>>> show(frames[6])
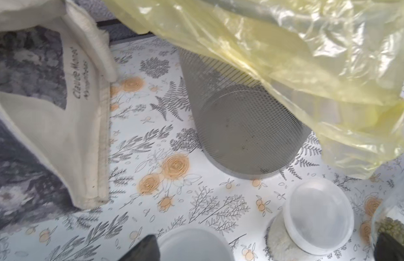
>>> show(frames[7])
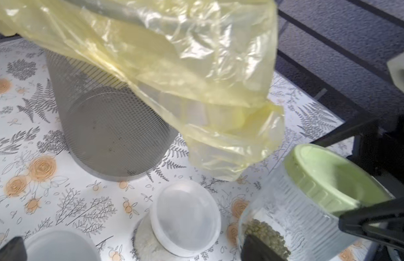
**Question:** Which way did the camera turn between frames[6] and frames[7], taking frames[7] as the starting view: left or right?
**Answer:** left

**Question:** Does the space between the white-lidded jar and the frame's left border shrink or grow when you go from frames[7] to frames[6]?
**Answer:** grow

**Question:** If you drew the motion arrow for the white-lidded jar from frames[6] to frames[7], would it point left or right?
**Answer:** left

